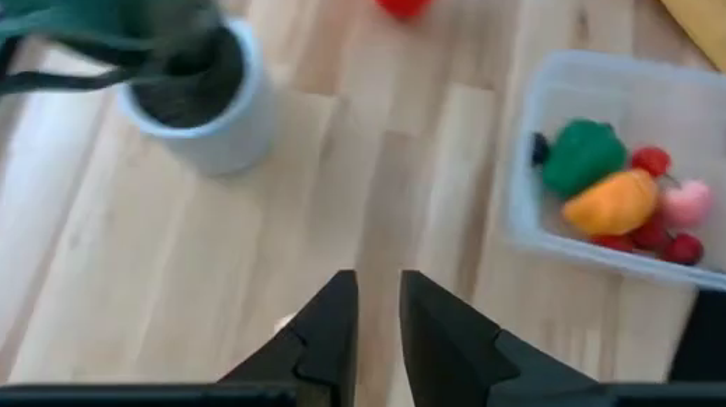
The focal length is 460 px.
Operator: Which side edge of the frame is the white pot at pixel [224, 146] closest to: left or right?
(A) right
(B) left
Robot: B
Operator: Were the white pot at pixel [224, 146] exchanged with an item placed at the very middle of the picture, in which direction, left or right, would the white pot at pixel [224, 146] be carried?
(A) left
(B) right
Robot: B
